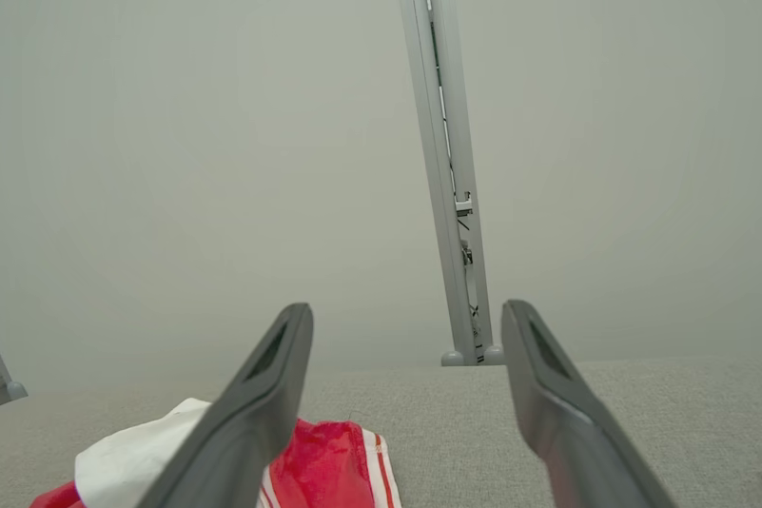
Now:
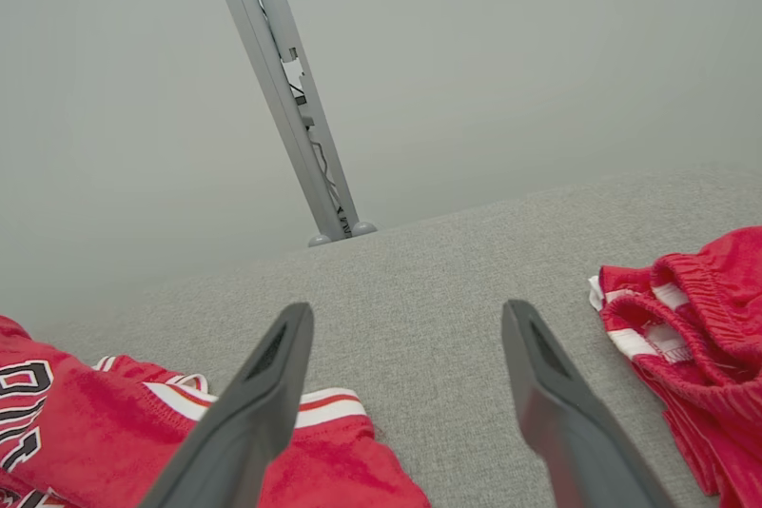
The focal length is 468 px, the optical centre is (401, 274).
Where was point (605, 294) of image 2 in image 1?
out of view
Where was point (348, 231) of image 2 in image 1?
[482, 357]
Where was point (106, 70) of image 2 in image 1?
[313, 191]
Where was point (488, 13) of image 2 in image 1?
[648, 183]
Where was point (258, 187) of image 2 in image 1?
[409, 301]
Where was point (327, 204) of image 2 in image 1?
[468, 328]
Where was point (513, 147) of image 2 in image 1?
[657, 303]
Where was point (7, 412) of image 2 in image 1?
hidden
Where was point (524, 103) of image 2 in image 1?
[674, 264]
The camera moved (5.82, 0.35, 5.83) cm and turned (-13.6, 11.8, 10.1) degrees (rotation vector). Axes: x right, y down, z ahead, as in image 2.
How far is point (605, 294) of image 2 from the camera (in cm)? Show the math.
Match in image 1: out of view, so can't triangulate
Estimated depth: about 25.3 cm
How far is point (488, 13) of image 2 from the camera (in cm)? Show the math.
Match in image 1: (648, 183)
Lens distortion: small
Corrected for the turn = (648, 183) rotated by (13.6, -11.8, -10.1) degrees = (522, 38)
Shift in x = 522 - 488 = 34 px
Pixels from centre = 522 - 401 = 121 px
Depth = (focal length * move right - pixels from centre * move ahead) / shift = (468 * 5.82 - 121 * 5.83) / 34 = (2723.76 - 705.43) / 34 = 2018.33 / 34 = 59.4 cm
